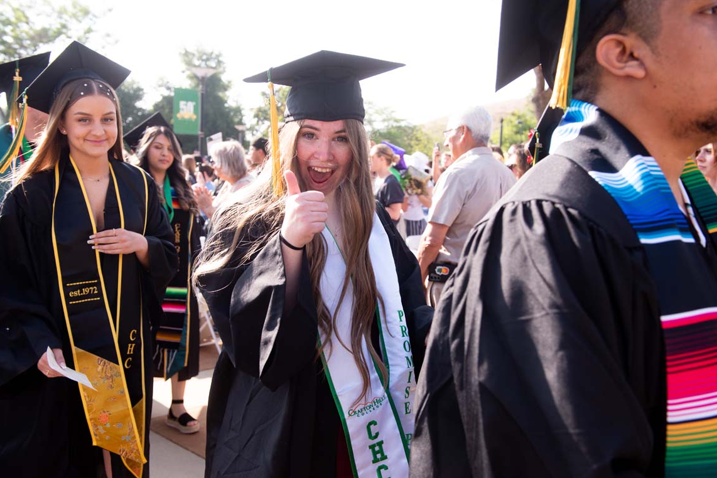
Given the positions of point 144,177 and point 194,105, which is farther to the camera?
point 194,105

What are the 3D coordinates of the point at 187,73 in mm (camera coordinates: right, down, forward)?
(-19636, -19061, 67429)

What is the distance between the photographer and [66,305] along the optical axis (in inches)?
106

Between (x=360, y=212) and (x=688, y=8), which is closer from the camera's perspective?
(x=688, y=8)

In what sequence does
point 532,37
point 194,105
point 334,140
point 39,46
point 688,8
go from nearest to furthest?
point 688,8, point 532,37, point 334,140, point 194,105, point 39,46

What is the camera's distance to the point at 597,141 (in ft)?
3.68

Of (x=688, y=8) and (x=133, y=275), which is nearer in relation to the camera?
(x=688, y=8)

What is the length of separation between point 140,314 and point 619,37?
2.58 metres

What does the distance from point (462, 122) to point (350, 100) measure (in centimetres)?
235

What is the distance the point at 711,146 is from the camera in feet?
11.5

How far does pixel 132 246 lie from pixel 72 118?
663 mm

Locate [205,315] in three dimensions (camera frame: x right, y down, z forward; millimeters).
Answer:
(-1581, 794, 6091)

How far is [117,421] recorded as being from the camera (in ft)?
9.00

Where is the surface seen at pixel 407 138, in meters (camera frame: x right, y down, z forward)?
(4.58, -9.43, 55.51)

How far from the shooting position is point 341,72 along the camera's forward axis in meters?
2.24

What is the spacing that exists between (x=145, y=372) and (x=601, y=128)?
101 inches

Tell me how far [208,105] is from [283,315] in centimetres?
5599

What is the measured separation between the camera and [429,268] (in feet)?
14.4

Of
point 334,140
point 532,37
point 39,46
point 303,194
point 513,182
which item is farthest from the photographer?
point 39,46

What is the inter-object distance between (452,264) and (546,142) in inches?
113

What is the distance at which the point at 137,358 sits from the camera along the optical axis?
9.62ft

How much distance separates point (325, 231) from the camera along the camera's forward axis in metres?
2.14

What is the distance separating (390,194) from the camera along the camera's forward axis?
6805 mm
